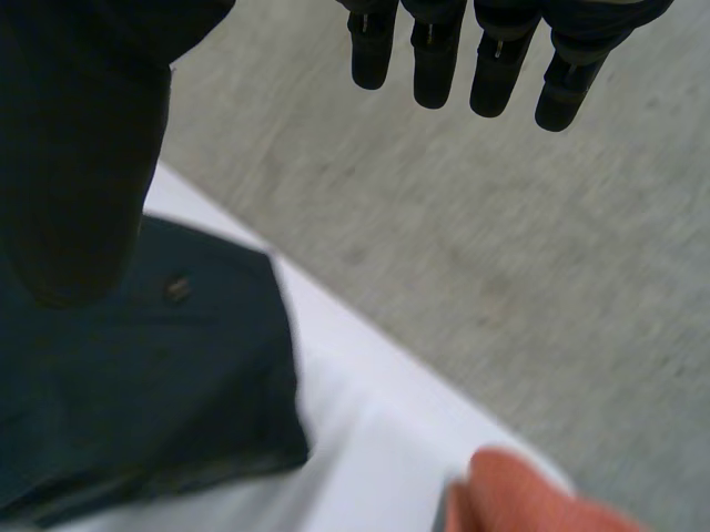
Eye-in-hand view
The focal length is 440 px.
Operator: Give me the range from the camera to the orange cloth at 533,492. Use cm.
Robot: around 31.0 cm
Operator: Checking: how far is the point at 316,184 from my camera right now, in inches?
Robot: around 25.5 in
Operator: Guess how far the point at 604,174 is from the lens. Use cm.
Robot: around 54.2 cm
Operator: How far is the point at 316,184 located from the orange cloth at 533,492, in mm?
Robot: around 474 mm
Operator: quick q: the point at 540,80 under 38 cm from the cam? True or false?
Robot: false
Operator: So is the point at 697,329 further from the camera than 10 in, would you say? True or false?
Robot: true
